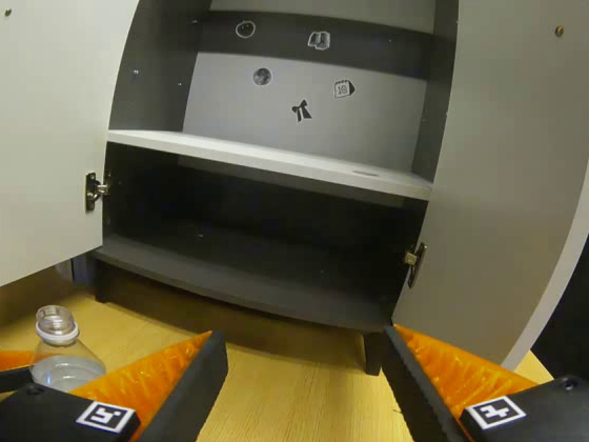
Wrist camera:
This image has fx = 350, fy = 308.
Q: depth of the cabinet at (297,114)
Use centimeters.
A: About 61.6 cm from the camera.
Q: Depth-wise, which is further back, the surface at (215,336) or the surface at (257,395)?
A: The surface at (257,395) lies farther out.
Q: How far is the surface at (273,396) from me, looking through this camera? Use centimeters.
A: Roughly 43.4 cm.
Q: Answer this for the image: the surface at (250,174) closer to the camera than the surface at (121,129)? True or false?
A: False.
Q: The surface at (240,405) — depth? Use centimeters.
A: The surface at (240,405) sits about 40.5 cm away.
